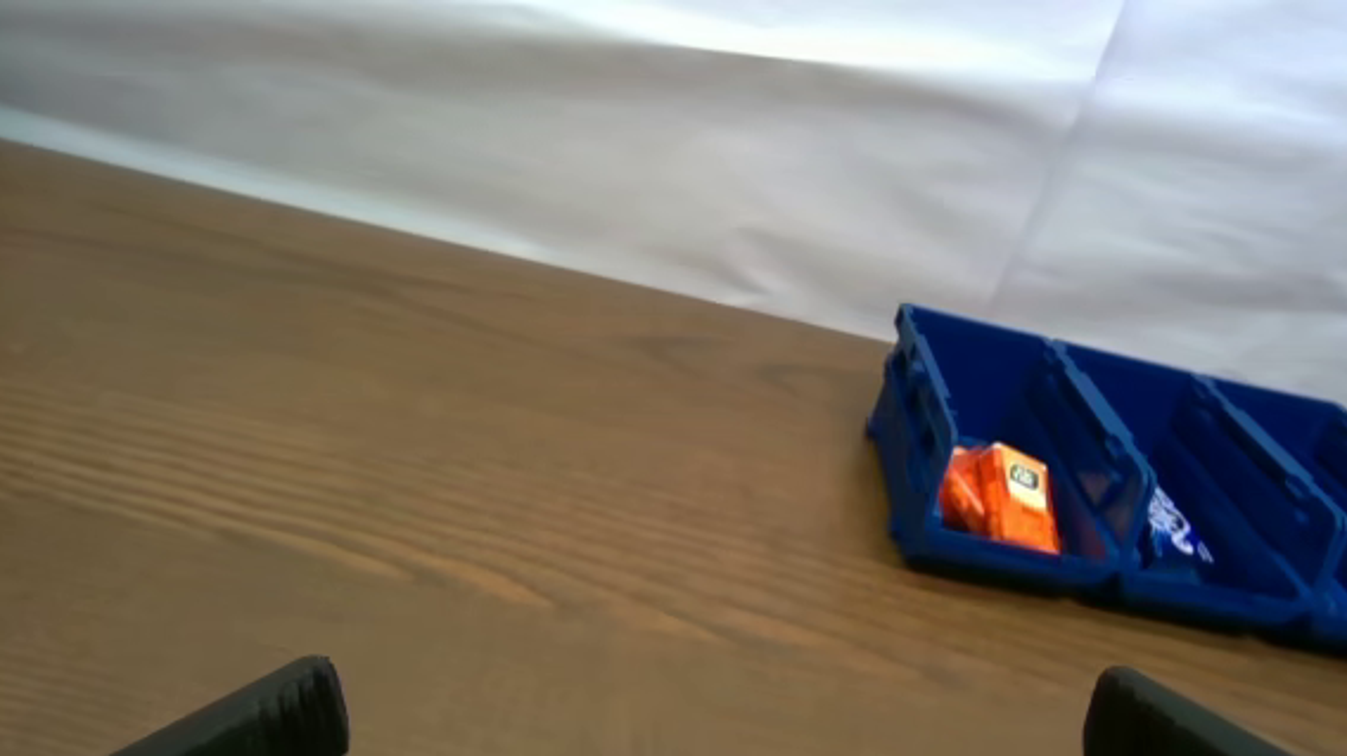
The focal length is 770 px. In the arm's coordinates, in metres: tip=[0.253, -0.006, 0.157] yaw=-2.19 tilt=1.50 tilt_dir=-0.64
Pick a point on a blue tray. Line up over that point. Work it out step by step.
Blue tray: pixel (1336, 532)
Spot straight below the gripper: below the image
Offset right in the image ~ 0.311 m
Offset up in the image ~ 0.236 m
Image right, in the arm's axes = (cos(yaw), sin(yaw)) = (cos(-2.19), sin(-2.19)) = (-0.580, -0.814)
Image up, in the arm's axes = (-sin(yaw), cos(yaw)) = (0.814, -0.580)
Move = offset right * image right + offset up * image up = 0.311 * (-0.580, -0.814) + 0.236 * (0.814, -0.580) = (0.012, -0.390) m
Goal = tip + move = (0.253, -0.006) + (0.012, -0.390) = (0.265, -0.396) m
Distance to move = sqrt(0.012**2 + (-0.390)**2) = 0.390 m
Lined up to begin with (within 0.02 m)? 0.390 >= 0.02, so no
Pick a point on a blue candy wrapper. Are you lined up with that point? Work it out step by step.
Blue candy wrapper: pixel (1177, 553)
Spot straight below the gripper: below the image
Offset right in the image ~ 0.271 m
Offset up in the image ~ 0.263 m
Image right, in the arm's axes = (cos(yaw), sin(yaw)) = (cos(-2.19), sin(-2.19)) = (-0.580, -0.814)
Image up, in the arm's axes = (-sin(yaw), cos(yaw)) = (0.814, -0.580)
Move = offset right * image right + offset up * image up = 0.271 * (-0.580, -0.814) + 0.263 * (0.814, -0.580) = (0.057, -0.373) m
Goal = tip + move = (0.253, -0.006) + (0.057, -0.373) = (0.310, -0.379) m
Distance to move = sqrt(0.057**2 + (-0.373)**2) = 0.377 m
Lined up (within 0.02 m)? 0.377 >= 0.02, so no
